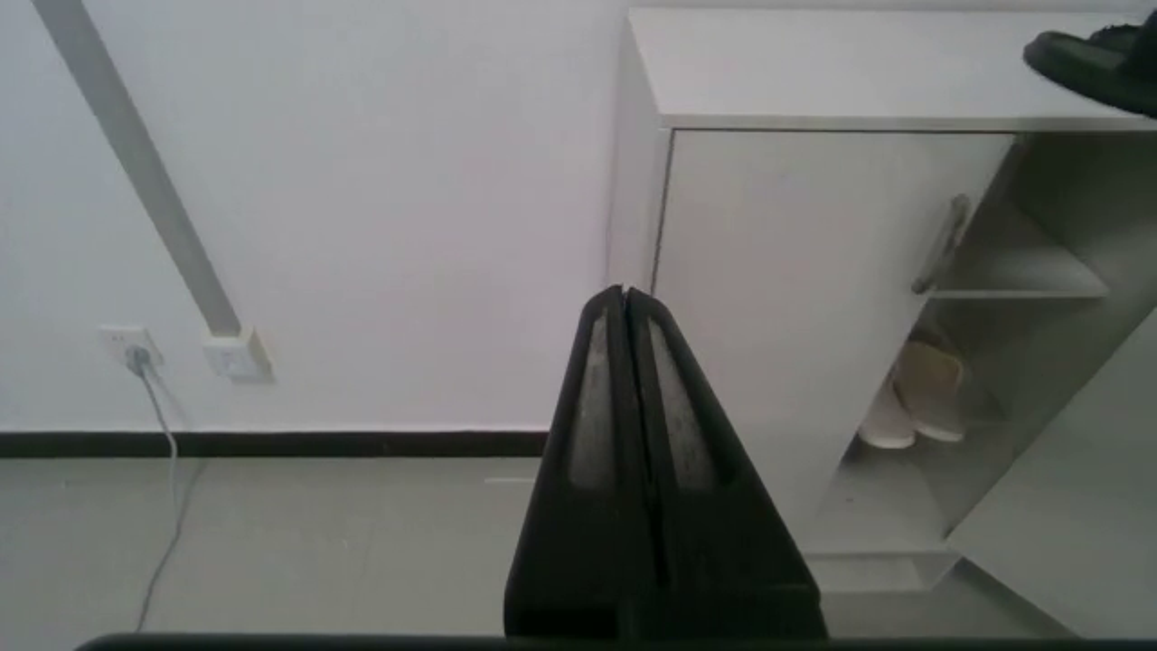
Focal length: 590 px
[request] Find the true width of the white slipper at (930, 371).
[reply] 90 millimeters
